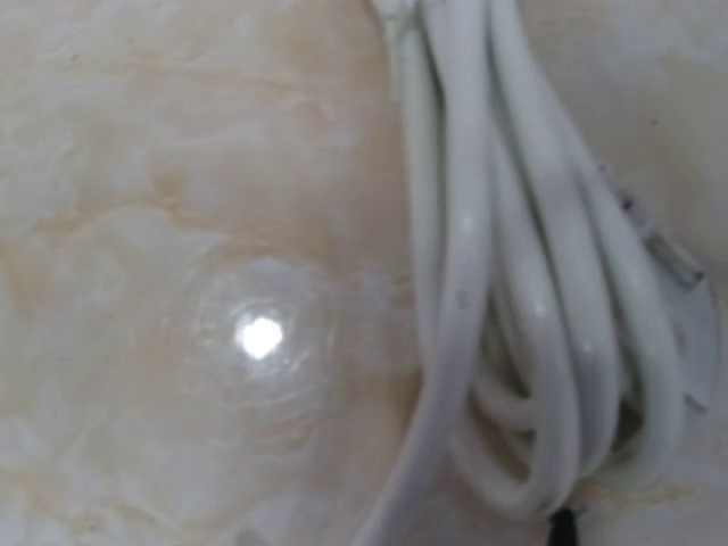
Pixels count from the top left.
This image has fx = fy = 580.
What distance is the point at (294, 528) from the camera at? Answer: Approx. 120 millimeters.
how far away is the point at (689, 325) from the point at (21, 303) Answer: Approx. 147 millimeters.
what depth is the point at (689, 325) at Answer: Approx. 95 millimeters.
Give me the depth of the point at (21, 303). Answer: Approx. 131 millimeters.
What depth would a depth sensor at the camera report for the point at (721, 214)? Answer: Approx. 133 millimeters.
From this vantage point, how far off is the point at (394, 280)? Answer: Approx. 131 millimeters.
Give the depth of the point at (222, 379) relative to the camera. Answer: Approx. 127 millimeters.
